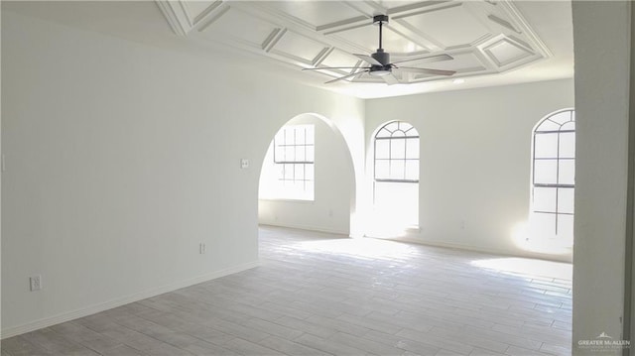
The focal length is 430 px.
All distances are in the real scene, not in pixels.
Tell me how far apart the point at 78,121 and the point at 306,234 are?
5.18 meters

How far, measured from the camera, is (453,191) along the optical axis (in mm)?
7277

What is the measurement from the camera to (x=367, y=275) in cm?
540

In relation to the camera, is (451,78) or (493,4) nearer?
(493,4)

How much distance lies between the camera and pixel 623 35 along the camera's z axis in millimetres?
828

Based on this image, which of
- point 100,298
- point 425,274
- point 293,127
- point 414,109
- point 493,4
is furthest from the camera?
point 293,127

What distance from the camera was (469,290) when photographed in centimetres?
479

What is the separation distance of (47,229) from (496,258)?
18.9 feet

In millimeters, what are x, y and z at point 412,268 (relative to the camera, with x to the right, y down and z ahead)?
(1271, 1211, 5758)

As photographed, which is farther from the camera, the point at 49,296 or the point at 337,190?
the point at 337,190

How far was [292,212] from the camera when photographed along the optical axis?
363 inches

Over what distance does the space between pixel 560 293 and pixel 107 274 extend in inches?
186

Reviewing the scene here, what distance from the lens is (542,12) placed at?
355cm

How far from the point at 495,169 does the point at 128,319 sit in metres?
5.61

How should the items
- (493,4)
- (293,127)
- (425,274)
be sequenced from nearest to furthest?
(493,4)
(425,274)
(293,127)

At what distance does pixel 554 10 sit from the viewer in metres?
3.50

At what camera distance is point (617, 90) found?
32.8 inches

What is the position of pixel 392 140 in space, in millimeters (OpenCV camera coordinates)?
(1430, -720, 8195)

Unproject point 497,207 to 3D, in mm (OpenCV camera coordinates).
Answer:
(2872, 475, 6848)

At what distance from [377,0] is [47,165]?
314 centimetres

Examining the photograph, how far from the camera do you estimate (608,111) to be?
33.0 inches

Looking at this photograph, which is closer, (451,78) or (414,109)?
(451,78)

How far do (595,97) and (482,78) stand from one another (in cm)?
576
